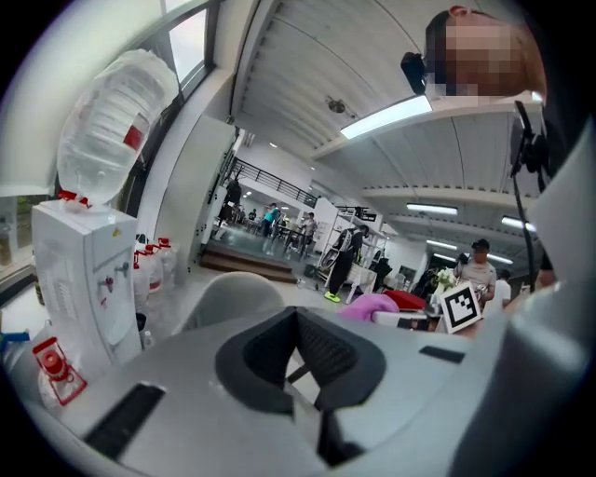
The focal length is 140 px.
Prompt: Pixel (x=204, y=173) is it farther from camera than pixel (x=245, y=115)?
(A) No (B) Yes
Response: A

Prompt: Give me the range from the camera to pixel (x=398, y=162).
(A) 9.2 metres (B) 4.4 metres (C) 1.0 metres (D) 2.1 metres
Response: D

Prompt: Depth reading at pixel (x=294, y=155)?
(A) 4.9 metres (B) 2.8 metres
Response: B

Prompt: Checking: how far is pixel (x=289, y=121) from my camera right now?
(A) 2.2 metres (B) 1.1 metres (C) 0.3 metres (D) 0.5 metres
Response: A

Prompt: How far away from the viewer does pixel (x=228, y=256) sit?
(A) 0.5 metres (B) 0.9 metres (C) 1.4 metres (D) 2.4 metres
Response: D

Prompt: Report the depth value at pixel (x=362, y=166).
(A) 2.8 metres (B) 1.4 metres (C) 5.7 metres
Response: A

Prompt: need distance pixel (x=398, y=162) to pixel (x=228, y=256)
(A) 3.6 metres (B) 7.0 metres
Response: A

